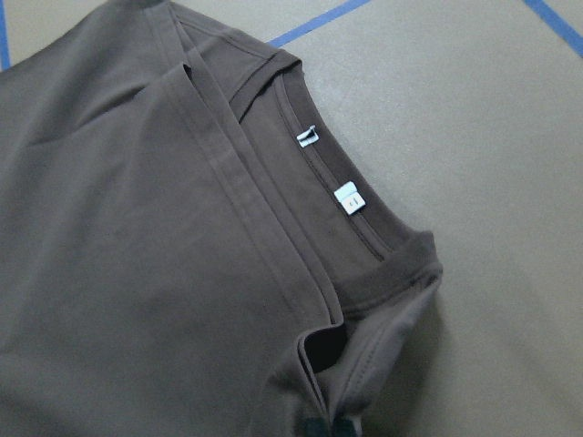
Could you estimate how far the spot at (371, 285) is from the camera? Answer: The picture puts the spot at (371, 285) at a depth of 0.216 m.
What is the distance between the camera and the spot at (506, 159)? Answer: The picture puts the spot at (506, 159) at a depth of 0.241 m.
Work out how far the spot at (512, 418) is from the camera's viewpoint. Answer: The scene depth at the spot at (512, 418) is 0.192 m.
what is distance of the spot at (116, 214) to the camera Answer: The z-distance from the camera to the spot at (116, 214) is 0.278 m.
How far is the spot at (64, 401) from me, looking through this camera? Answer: By my estimate, the spot at (64, 401) is 0.228 m from the camera.
